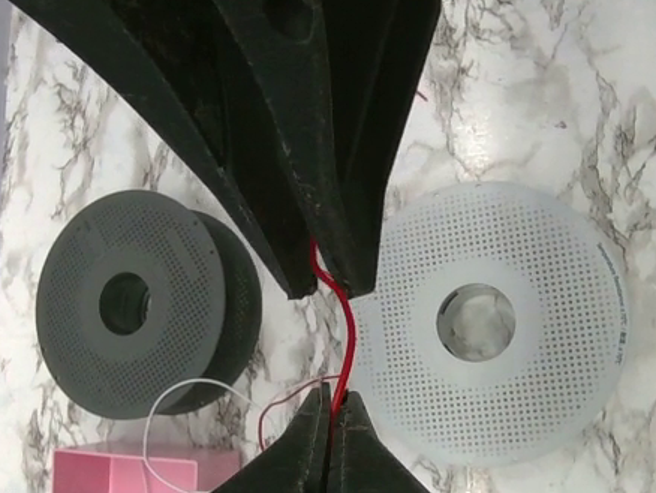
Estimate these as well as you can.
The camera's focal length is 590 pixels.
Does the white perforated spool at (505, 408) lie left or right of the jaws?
right
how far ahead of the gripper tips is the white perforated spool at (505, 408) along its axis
13.5 centimetres
